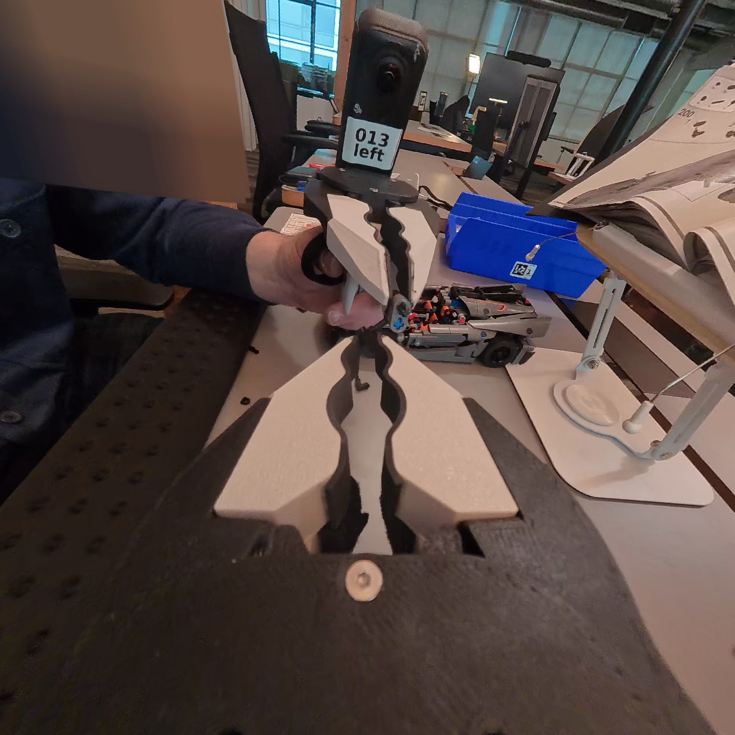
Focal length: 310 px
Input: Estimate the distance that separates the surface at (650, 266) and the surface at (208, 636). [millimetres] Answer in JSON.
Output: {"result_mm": 356}
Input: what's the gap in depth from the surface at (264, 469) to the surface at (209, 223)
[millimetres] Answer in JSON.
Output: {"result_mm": 270}
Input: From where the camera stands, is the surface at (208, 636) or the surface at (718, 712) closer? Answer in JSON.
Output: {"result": "surface at (208, 636)"}
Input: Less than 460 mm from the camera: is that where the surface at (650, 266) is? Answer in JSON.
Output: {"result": true}
